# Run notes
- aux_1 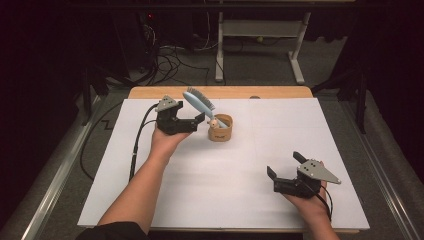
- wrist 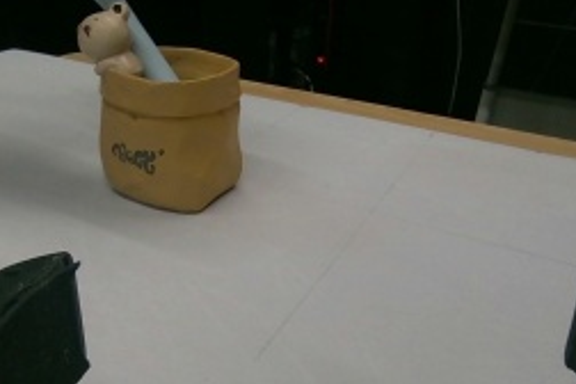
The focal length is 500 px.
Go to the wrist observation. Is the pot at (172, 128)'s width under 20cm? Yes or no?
yes
